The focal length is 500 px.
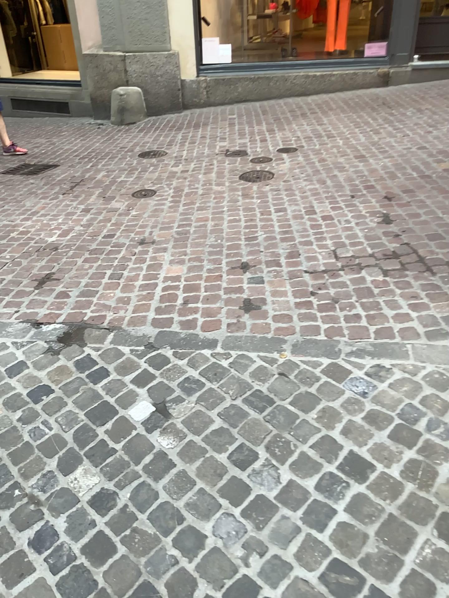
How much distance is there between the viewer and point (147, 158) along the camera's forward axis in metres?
4.90

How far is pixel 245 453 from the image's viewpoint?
1.67m

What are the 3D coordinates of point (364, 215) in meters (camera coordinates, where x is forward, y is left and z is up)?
(3.21, -0.92, 0.50)

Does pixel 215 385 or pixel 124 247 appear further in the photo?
pixel 124 247

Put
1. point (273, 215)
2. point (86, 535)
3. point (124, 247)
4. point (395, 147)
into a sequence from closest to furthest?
point (86, 535) → point (124, 247) → point (273, 215) → point (395, 147)

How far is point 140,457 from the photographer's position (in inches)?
66.6

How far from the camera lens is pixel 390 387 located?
6.05 feet

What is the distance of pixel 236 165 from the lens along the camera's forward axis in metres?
4.39

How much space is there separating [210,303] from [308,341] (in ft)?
1.83

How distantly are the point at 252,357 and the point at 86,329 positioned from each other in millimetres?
822

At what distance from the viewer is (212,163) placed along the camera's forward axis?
4516 mm

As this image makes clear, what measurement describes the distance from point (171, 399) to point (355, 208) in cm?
205

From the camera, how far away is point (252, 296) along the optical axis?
2.46 meters

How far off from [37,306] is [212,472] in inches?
55.4

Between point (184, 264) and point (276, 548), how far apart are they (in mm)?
1730

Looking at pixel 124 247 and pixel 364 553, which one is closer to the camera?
pixel 364 553

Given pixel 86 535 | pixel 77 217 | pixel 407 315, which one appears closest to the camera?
pixel 86 535

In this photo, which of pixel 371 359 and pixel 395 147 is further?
pixel 395 147

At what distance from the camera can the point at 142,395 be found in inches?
76.1

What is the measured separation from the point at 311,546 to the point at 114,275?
5.95ft

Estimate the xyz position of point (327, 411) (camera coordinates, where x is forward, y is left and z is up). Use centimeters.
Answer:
(178, -37, -43)

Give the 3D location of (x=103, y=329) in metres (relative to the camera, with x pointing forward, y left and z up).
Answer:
(2.32, 0.57, -0.17)

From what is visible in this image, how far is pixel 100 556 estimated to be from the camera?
143 centimetres
